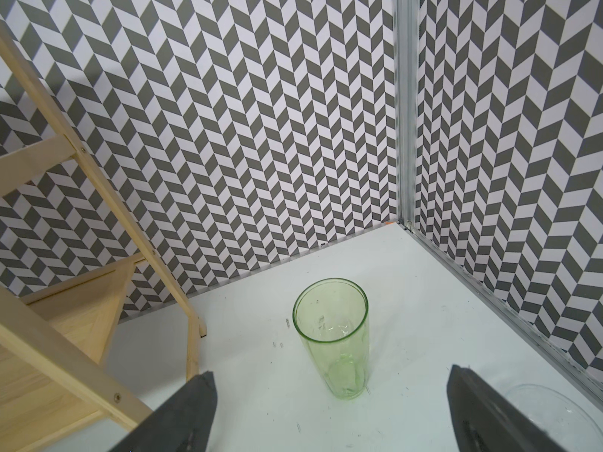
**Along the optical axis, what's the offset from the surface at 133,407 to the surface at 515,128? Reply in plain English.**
The depth offset of the surface at 515,128 relative to the surface at 133,407 is 0.113 meters.

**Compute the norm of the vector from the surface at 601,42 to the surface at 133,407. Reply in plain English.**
The actual distance between the surface at 601,42 and the surface at 133,407 is close to 0.523 meters.

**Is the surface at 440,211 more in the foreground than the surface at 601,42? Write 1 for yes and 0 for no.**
0

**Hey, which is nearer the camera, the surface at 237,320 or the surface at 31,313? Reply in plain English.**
Of the surface at 31,313 and the surface at 237,320, the one nearer the lens is the surface at 31,313.

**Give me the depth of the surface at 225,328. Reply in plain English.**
Looking through the camera, the surface at 225,328 is about 0.452 meters away.

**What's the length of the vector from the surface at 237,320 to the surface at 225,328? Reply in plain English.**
distance from the surface at 237,320 to the surface at 225,328 is roughly 0.024 meters

